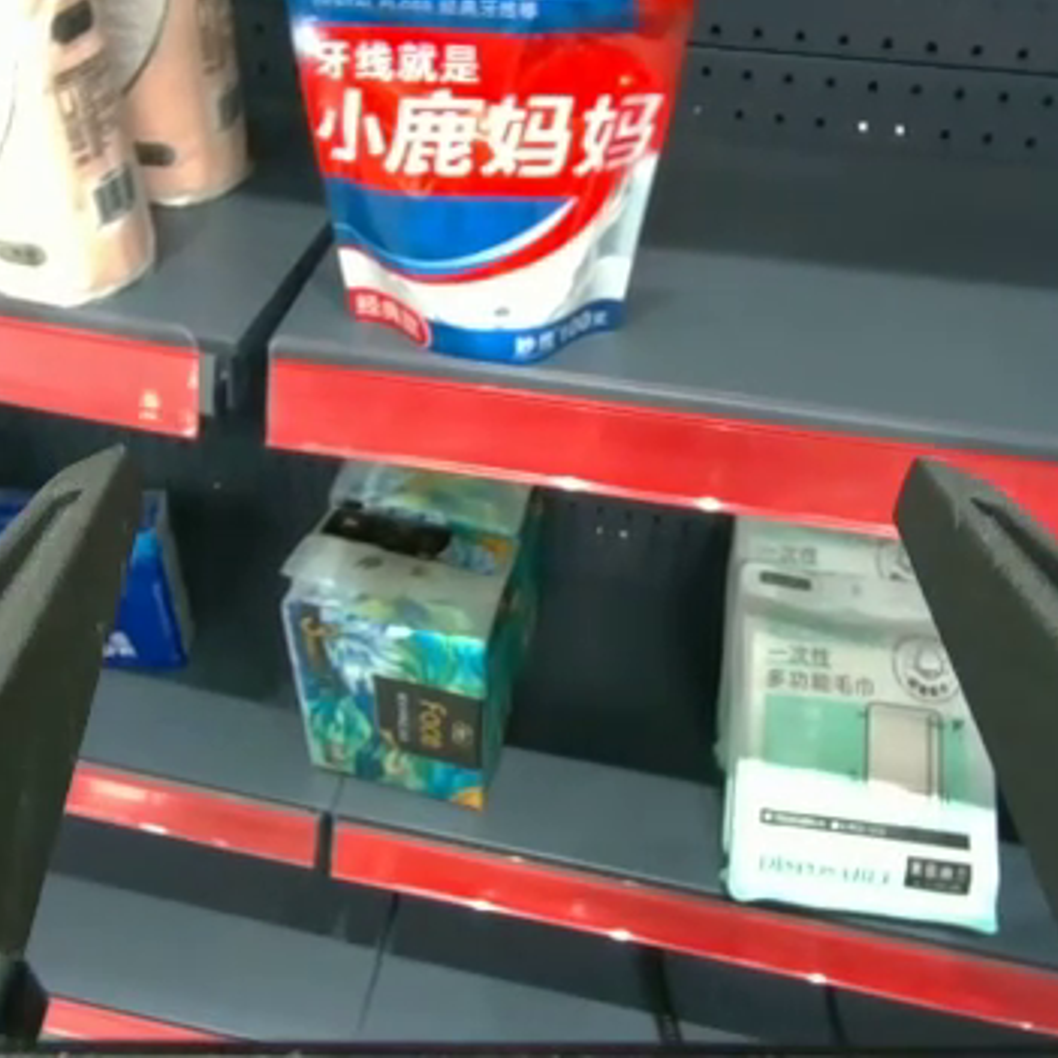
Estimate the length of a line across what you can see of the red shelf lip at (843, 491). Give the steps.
True size: about 3.9 cm
Edges: (838, 528), (851, 435)
Size in pixels = sqrt((851 - 838)^2 + (528 - 435)^2) = 94 px
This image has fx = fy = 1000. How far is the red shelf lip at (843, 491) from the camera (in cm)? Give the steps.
Distance from the camera = focal length * true size / size in pixels = 1000 * 3.9 / 94 = 41.5 cm
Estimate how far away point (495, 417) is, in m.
0.428
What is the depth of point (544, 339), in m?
0.430
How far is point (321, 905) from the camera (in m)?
0.968
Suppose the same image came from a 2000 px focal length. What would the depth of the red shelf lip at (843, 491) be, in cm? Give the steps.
Distance from the camera = focal length * true size / size in pixels = 2000 * 3.9 / 94 = 83.0 cm
